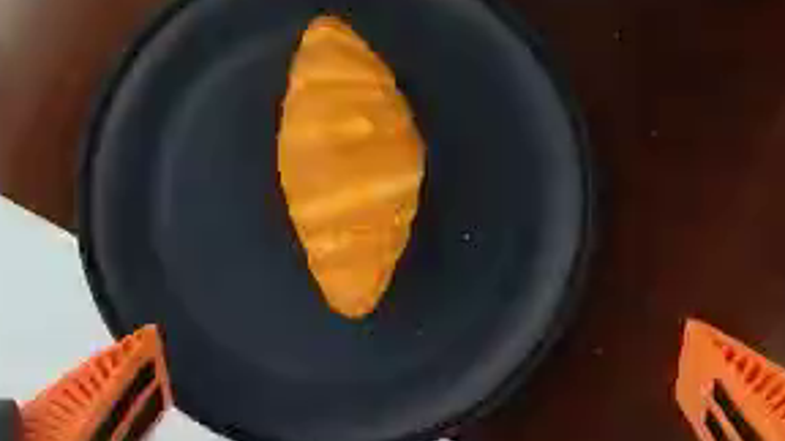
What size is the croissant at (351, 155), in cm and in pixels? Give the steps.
Actual size ≈ 13.5 cm
Opposite edges: (351, 31), (351, 317)
Size in pixels = 317 - 31 = 286 px
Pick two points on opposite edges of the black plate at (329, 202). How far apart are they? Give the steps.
Actual size ≈ 25.4 cm
Opposite edges: (80, 202), (590, 202)
Size in pixels = 590 - 80 = 510 px
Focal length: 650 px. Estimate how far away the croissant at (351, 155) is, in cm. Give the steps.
Distance from the camera = focal length * actual size / size in pixels = 650 * 13.5 / 286 = 30.7 cm
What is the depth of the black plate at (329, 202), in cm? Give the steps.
Distance from the camera = focal length * actual size / size in pixels = 650 * 25.4 / 510 = 32.4 cm
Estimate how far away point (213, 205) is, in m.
0.340
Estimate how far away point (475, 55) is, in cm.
33.1
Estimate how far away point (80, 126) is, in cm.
34.4
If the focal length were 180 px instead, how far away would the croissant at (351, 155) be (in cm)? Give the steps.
Distance from the camera = focal length * actual size / size in pixels = 180 * 13.5 / 286 = 8.5 cm
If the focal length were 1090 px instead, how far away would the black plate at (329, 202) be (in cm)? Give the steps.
Distance from the camera = focal length * actual size / size in pixels = 1090 * 25.4 / 510 = 54.3 cm
